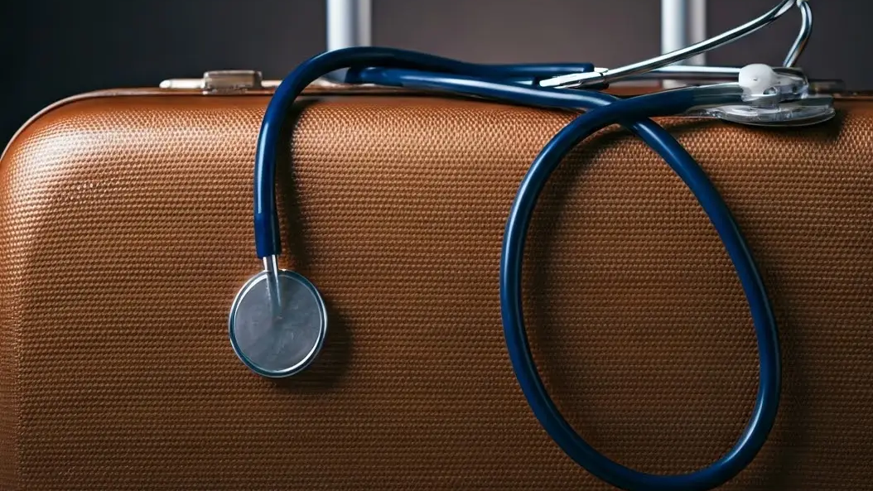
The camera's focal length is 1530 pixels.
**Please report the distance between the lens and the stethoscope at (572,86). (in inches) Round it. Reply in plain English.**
The stethoscope at (572,86) sits 28 in from the camera.

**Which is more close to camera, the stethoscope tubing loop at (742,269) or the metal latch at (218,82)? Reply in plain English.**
Between the stethoscope tubing loop at (742,269) and the metal latch at (218,82), the one closer to the camera is the stethoscope tubing loop.

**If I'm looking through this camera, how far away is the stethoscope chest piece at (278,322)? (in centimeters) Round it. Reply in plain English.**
The stethoscope chest piece at (278,322) lies at roughly 67 cm from the camera.

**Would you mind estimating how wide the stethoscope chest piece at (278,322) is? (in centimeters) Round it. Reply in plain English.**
To fit around the stethoscope chest piece at (278,322), the fingers should spread 4 cm.

